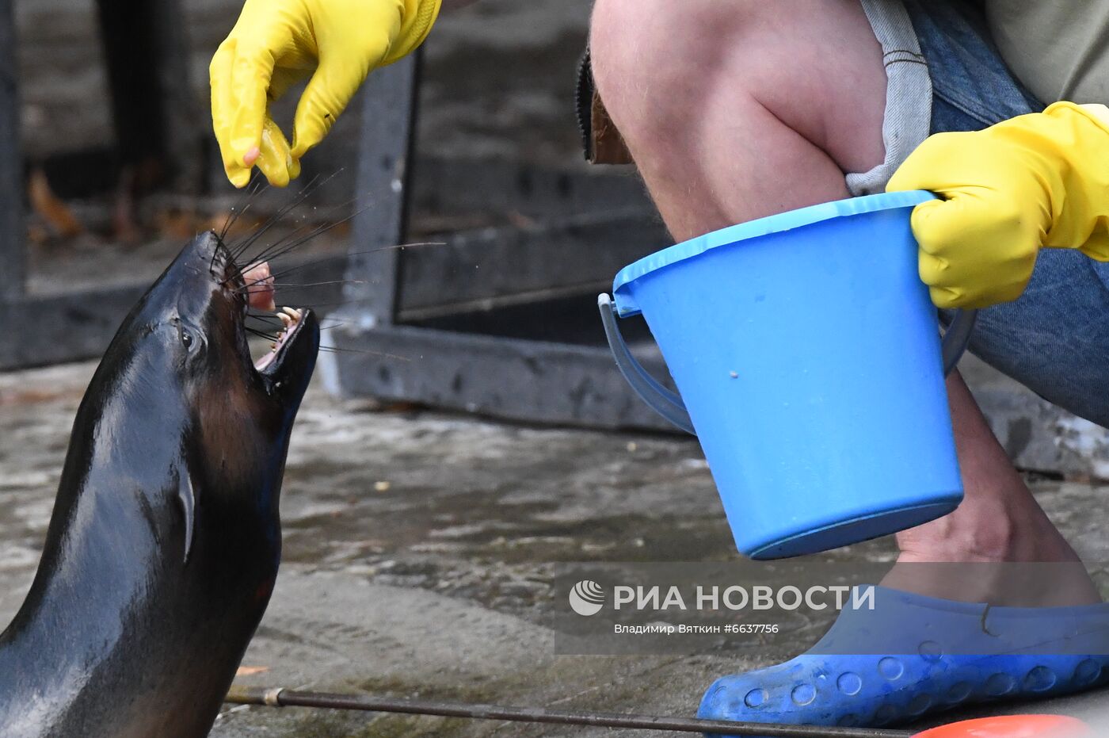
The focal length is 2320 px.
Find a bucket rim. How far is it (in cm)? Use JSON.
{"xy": [754, 232], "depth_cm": 163.3}
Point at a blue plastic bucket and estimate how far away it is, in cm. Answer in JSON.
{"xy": [804, 372], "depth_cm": 165.8}
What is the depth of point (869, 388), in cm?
165.5
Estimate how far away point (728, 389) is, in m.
1.688
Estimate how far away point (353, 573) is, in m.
2.410
